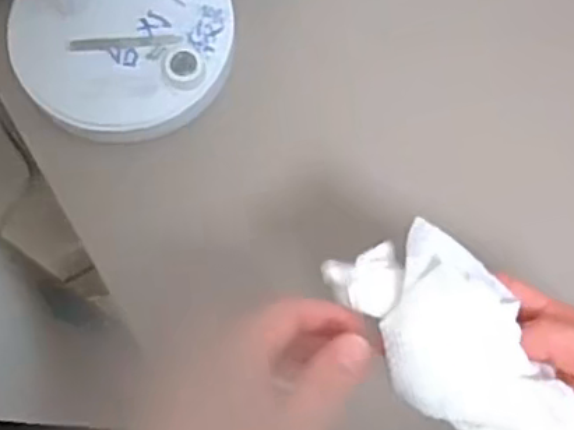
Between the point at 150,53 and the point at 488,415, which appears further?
the point at 150,53

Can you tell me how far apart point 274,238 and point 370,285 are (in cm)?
15.6

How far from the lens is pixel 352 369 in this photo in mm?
372

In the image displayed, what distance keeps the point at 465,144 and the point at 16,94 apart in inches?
11.90

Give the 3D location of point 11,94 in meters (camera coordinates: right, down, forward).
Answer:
(-0.181, -0.079, 0.549)

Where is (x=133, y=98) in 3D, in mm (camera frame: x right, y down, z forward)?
(-99, -75, 542)

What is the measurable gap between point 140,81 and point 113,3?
2.38 inches

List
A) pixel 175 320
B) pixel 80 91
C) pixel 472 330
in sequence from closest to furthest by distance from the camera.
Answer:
pixel 472 330, pixel 80 91, pixel 175 320

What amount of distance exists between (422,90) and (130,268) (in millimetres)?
236

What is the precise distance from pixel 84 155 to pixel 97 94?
0.140ft

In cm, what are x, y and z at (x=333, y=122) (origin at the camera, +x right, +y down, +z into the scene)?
(3.2, -6.5, 59.5)

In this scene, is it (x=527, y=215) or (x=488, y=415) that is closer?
(x=488, y=415)

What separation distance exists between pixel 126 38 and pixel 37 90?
0.219 ft

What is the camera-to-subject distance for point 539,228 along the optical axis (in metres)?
0.567

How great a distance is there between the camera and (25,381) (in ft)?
1.692

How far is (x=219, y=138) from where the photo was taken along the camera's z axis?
0.586 meters

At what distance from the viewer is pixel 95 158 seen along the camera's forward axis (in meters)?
0.559

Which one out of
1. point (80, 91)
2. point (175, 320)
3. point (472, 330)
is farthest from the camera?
point (175, 320)

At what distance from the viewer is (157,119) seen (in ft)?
1.775

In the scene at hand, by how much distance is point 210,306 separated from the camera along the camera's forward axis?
60.3cm

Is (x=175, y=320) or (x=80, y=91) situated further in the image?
(x=175, y=320)

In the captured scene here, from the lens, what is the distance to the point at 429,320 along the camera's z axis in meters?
0.380

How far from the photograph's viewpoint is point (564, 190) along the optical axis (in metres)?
0.566
